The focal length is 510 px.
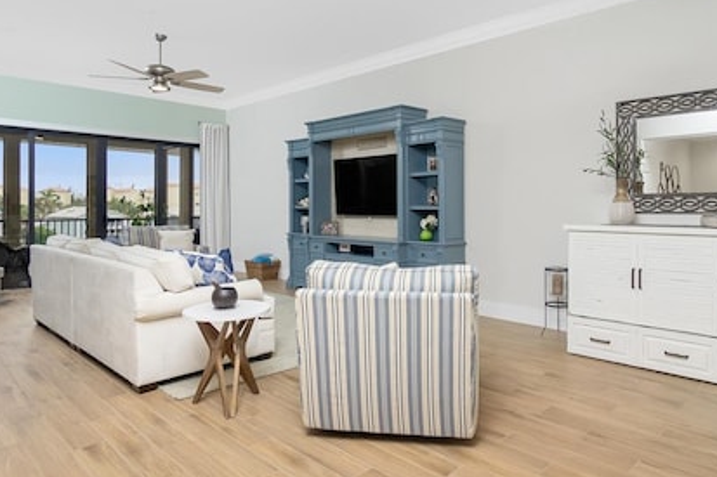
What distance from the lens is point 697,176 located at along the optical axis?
3.48 meters

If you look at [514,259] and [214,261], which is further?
[514,259]

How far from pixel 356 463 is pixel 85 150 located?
7.01 m

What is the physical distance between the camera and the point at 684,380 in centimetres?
313

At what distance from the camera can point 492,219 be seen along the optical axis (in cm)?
487

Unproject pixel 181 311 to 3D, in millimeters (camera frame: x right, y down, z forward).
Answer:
(-1105, 452, 3377)

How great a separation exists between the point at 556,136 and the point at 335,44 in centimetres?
261

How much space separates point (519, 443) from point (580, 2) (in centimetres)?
353

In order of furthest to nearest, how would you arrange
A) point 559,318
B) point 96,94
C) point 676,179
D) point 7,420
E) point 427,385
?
1. point 96,94
2. point 559,318
3. point 676,179
4. point 7,420
5. point 427,385

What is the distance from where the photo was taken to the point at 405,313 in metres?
2.31

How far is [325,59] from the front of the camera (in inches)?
240

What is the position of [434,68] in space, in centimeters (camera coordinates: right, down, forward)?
(83, -184, 530)

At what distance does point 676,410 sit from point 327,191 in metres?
4.68

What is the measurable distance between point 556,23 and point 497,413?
3354mm

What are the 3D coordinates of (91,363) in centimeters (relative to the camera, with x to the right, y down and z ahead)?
(-189, 88, 389)

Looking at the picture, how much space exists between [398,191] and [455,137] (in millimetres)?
821

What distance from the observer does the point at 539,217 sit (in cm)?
447

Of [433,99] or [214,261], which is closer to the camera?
[214,261]

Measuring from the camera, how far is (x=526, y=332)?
4.35 metres

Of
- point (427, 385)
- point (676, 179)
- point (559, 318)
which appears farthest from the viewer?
point (559, 318)

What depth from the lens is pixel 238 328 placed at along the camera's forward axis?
10.1ft

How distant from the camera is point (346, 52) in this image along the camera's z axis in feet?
19.0
